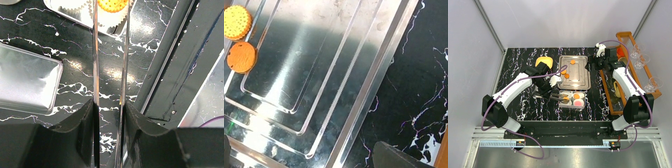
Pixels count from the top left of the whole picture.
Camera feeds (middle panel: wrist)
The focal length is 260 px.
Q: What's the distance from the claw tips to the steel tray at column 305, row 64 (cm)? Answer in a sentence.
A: The distance from the fingertips to the steel tray at column 305, row 64 is 21.3 centimeters.
